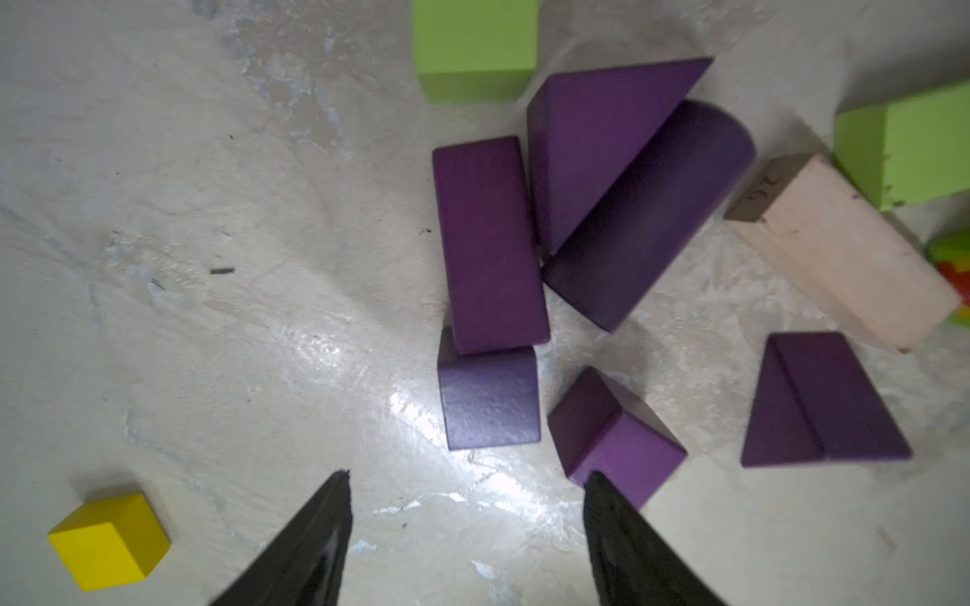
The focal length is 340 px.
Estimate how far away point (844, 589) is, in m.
0.163
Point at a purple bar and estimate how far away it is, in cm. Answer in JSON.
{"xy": [490, 384], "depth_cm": 10.3}
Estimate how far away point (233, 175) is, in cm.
11.6
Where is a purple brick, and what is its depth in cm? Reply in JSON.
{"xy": [500, 318], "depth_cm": 10.4}
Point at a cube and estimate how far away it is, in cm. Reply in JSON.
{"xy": [608, 440], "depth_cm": 10.9}
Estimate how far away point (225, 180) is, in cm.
11.7
